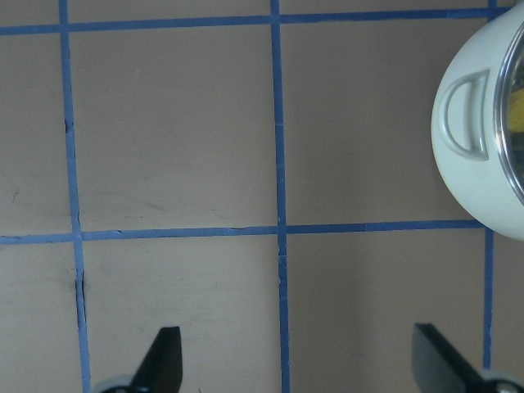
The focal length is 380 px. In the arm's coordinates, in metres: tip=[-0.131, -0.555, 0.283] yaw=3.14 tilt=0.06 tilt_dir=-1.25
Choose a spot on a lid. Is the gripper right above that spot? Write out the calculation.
Lid: pixel (510, 85)
Spot straight below the gripper: (279, 234)
Gap right in the image: about 0.180 m
Gap up in the image: about 0.136 m
Image right, in the arm's axes = (cos(yaw), sin(yaw)) = (cos(3.14), sin(3.14)) = (-1.000, 0.002)
Image up, in the arm's axes = (-sin(yaw), cos(yaw)) = (-0.002, -1.000)
Move = gap right * image right + gap up * image up = 0.180 * (-1.000, 0.002) + 0.136 * (-0.002, -1.000) = (-0.180, -0.136) m
Target = tip + move = (-0.131, -0.555) + (-0.180, -0.136) = (-0.311, -0.691) m
Length of the move = sqrt((-0.180)^2 + (-0.136)^2) = 0.226 m
Lined up (within 0.02 m)? 0.226 >= 0.02, so no
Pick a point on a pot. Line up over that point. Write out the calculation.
Pot: pixel (477, 119)
Spot straight below the gripper: (279, 234)
Gap right in the image: about 0.162 m
Gap up in the image: about 0.112 m
Image right, in the arm's axes = (cos(yaw), sin(yaw)) = (cos(3.14), sin(3.14)) = (-1.000, 0.002)
Image up, in the arm's axes = (-sin(yaw), cos(yaw)) = (-0.002, -1.000)
Move = gap right * image right + gap up * image up = 0.162 * (-1.000, 0.002) + 0.112 * (-0.002, -1.000) = (-0.162, -0.112) m
Target = tip + move = (-0.131, -0.555) + (-0.162, -0.112) = (-0.293, -0.667) m
Length of the move = sqrt((-0.162)^2 + (-0.112)^2) = 0.197 m
Already lined up (within 0.02 m)? 0.197 >= 0.02, so no
